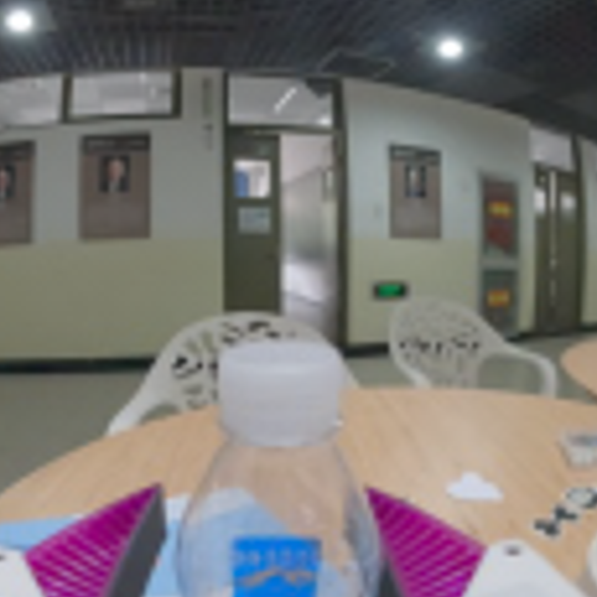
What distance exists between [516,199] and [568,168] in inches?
50.26

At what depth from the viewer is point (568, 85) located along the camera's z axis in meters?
3.440

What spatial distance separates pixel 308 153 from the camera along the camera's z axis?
13.907ft

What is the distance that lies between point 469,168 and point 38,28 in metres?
4.290

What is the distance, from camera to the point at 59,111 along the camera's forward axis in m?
3.289

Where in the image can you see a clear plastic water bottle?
[277, 563]

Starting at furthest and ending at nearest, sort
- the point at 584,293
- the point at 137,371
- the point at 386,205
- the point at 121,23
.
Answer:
1. the point at 584,293
2. the point at 386,205
3. the point at 137,371
4. the point at 121,23

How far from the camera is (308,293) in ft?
14.477

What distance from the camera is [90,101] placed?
11.046ft

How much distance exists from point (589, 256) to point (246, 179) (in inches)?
189.53

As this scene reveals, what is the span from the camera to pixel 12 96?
311.1 cm

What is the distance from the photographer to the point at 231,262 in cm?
404.2

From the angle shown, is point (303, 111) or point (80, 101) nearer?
point (80, 101)

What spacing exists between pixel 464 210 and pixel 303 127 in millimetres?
1939

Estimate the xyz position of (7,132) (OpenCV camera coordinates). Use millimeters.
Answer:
(-2467, -1490, 3151)

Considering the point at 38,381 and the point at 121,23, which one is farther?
the point at 38,381

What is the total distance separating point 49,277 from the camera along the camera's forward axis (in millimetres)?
3461

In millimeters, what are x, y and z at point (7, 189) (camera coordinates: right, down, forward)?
(-2454, -975, 3232)
